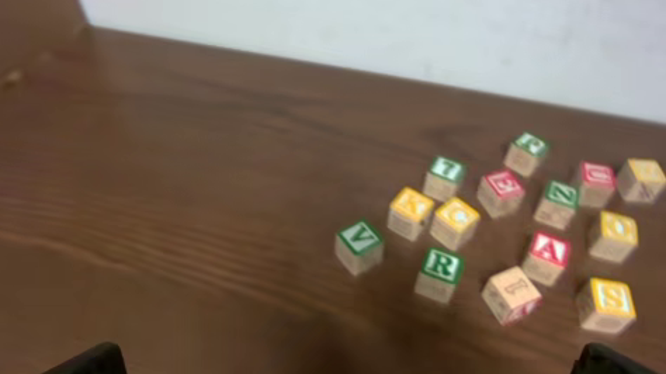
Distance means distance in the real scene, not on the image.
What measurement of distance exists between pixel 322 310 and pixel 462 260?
12.1 cm

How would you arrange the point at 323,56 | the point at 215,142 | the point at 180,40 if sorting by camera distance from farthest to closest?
1. the point at 180,40
2. the point at 323,56
3. the point at 215,142

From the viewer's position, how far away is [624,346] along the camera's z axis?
0.35 metres

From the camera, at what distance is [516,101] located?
1.847 feet

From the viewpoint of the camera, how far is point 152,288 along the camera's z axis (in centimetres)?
38.1

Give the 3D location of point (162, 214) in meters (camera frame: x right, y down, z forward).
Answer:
(-0.161, 0.026, 0.436)

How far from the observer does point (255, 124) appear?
1.732ft

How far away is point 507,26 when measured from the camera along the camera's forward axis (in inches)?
20.38

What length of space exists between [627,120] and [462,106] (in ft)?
0.65

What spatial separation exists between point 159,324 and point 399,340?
7.47 inches

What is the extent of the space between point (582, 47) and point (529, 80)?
6.7 centimetres

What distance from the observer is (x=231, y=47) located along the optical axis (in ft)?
2.11

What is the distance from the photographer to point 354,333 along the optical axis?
35.4 cm

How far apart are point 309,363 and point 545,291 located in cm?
20.8

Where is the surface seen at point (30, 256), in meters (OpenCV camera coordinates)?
(-0.265, 0.061, 0.402)

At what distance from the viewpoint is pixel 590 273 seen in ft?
1.29

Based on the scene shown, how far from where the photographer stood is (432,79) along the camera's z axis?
1.938 feet

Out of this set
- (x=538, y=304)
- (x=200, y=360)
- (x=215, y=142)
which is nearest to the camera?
(x=200, y=360)

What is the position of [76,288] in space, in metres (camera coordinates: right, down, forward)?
(-0.213, 0.085, 0.380)

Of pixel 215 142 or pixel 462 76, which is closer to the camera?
pixel 215 142

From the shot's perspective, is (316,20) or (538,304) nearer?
(538,304)

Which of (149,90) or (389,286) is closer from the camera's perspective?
(389,286)

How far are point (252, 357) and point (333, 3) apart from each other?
0.42 meters
